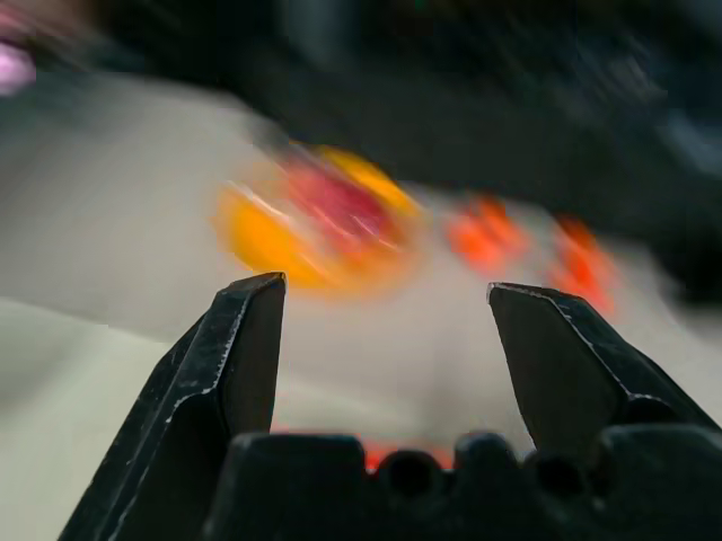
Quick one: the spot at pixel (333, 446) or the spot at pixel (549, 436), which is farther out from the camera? spot at pixel (549, 436)
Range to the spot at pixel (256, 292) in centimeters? 8.0
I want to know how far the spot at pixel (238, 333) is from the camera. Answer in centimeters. 6.9
